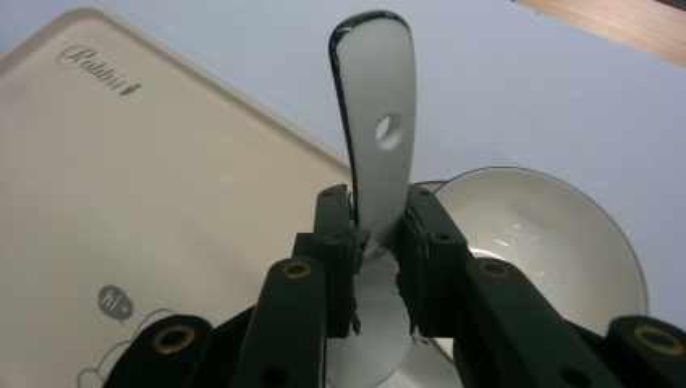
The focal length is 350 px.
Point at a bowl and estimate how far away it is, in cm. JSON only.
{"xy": [550, 235], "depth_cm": 20.2}
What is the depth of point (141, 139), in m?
0.300
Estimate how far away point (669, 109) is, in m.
0.283
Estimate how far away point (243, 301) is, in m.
0.246
